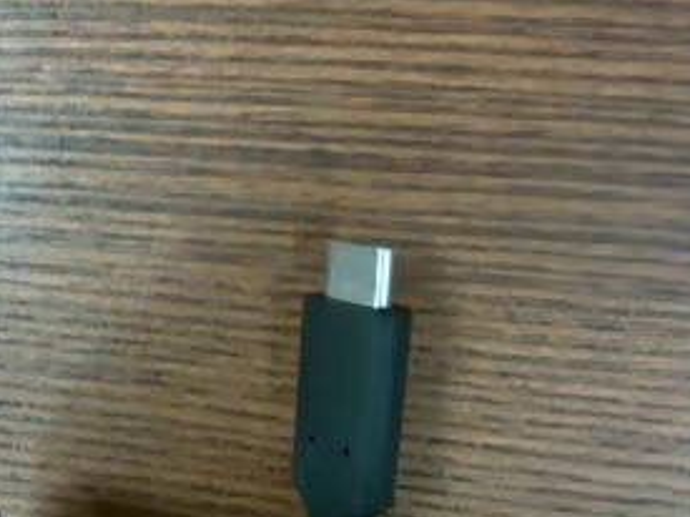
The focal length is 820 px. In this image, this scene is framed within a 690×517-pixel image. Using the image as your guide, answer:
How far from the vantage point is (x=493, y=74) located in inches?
3.62

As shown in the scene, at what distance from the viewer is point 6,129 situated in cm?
9.1

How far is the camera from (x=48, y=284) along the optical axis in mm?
93

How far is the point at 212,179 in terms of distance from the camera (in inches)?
3.62

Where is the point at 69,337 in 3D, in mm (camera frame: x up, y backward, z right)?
(-10, -93, -33)

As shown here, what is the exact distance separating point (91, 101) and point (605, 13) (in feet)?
0.184

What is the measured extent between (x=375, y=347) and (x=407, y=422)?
0.044ft

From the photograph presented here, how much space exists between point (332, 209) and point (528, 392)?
0.030 meters

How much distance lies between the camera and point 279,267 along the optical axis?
0.306 feet

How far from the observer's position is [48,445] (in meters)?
0.095

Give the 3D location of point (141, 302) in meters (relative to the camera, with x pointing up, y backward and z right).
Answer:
(-0.005, -0.093, -0.024)

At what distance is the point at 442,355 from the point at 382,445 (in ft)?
0.042

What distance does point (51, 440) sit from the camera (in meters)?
0.095

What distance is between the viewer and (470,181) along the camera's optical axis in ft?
0.305

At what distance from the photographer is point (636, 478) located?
0.318 feet

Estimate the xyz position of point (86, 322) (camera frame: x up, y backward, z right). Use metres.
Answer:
(-0.008, -0.093, -0.031)

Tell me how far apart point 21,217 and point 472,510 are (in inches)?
2.46
